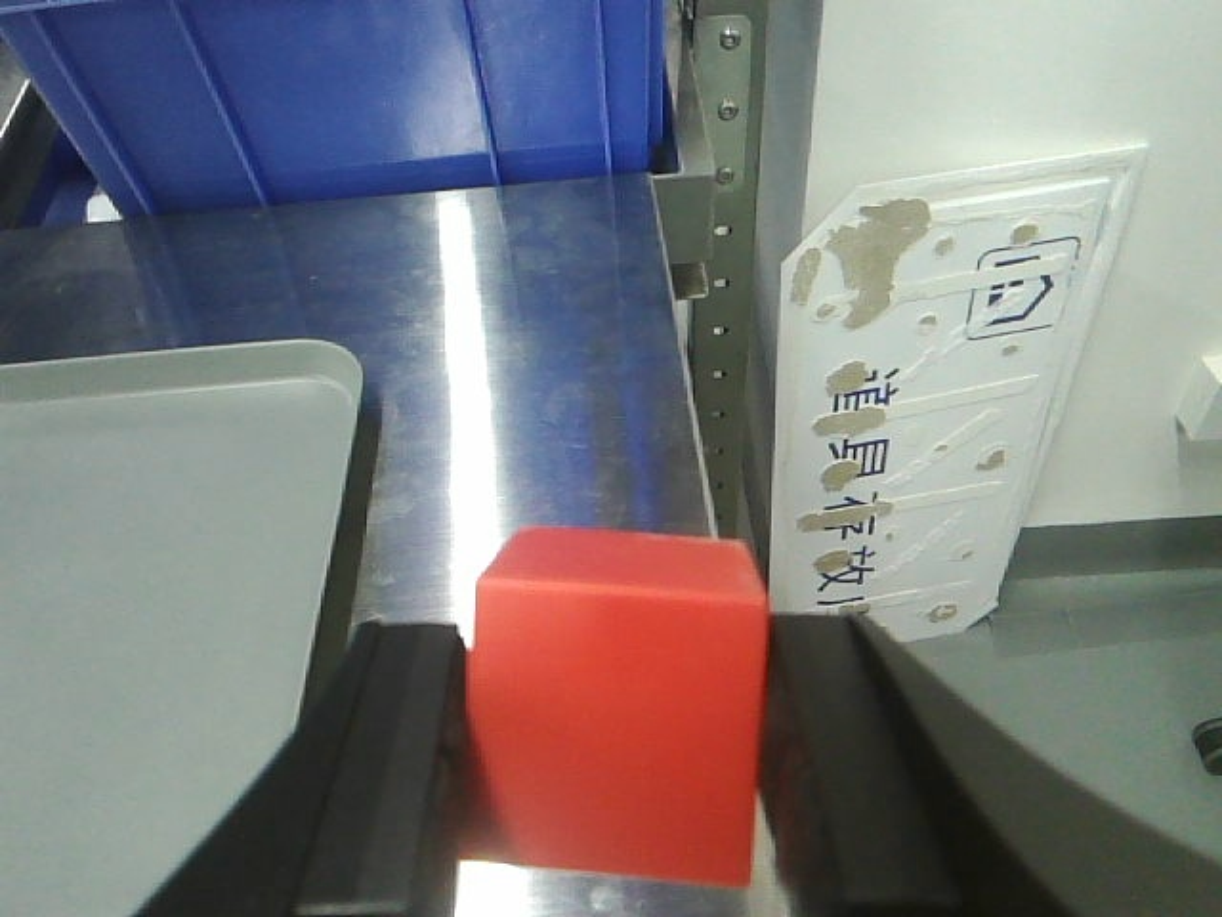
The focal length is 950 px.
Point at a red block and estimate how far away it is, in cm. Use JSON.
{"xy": [621, 648], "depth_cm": 9.7}
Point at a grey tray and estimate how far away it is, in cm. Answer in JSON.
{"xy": [172, 478], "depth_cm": 37.3}
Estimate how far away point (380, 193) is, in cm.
53.9
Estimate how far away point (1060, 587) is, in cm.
126.1
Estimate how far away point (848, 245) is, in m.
0.80
